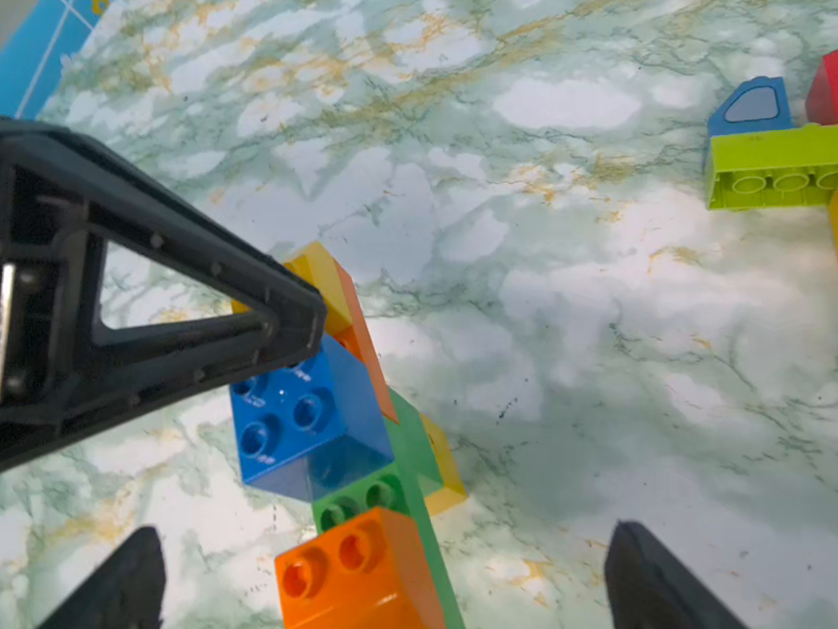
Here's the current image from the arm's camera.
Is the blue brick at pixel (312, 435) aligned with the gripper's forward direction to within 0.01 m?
No.
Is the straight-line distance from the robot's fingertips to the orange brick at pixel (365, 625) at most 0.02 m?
No.
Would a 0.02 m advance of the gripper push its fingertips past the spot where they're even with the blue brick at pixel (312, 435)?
No.
